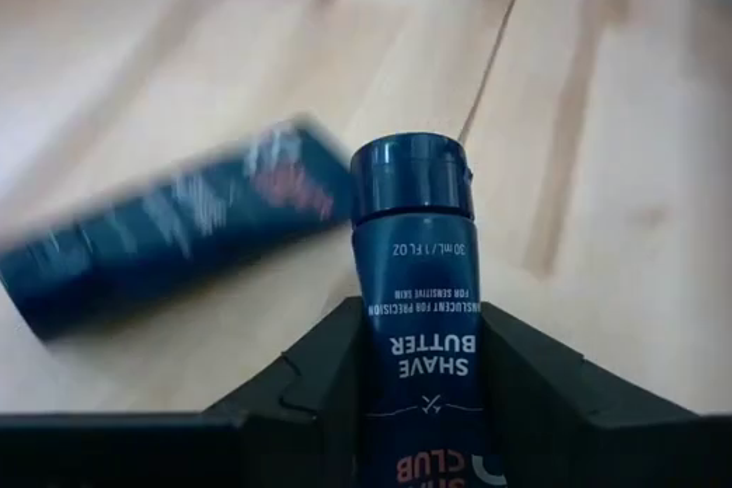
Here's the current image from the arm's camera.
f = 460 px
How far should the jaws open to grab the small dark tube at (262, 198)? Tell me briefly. Close to 2.7cm.
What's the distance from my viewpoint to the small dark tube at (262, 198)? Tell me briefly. 13.5cm.
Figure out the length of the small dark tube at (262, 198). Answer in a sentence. I'd guess 9.8cm.
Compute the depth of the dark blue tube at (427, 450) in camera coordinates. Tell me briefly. 8.0cm or so.
